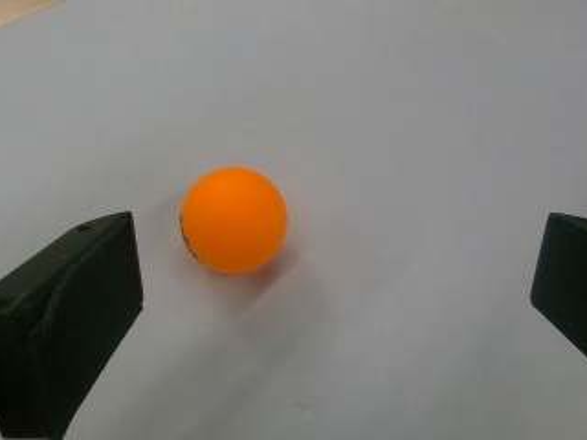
How wide do my fingers need to spread to hold the orange ball?
(A) 1.1 cm
(B) 7.1 cm
(C) 3.9 cm
(D) 2.1 cm
C
